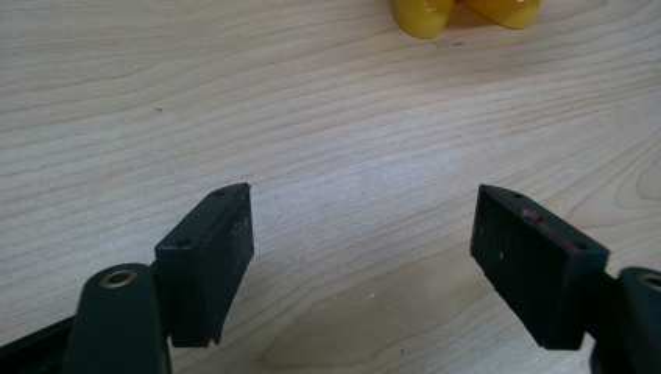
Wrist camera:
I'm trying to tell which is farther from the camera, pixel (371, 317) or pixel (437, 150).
pixel (437, 150)
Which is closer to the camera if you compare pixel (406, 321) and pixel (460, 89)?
pixel (406, 321)
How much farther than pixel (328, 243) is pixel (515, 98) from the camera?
0.048 m
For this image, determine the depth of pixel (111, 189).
0.120 m
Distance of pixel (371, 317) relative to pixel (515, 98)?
0.132 m
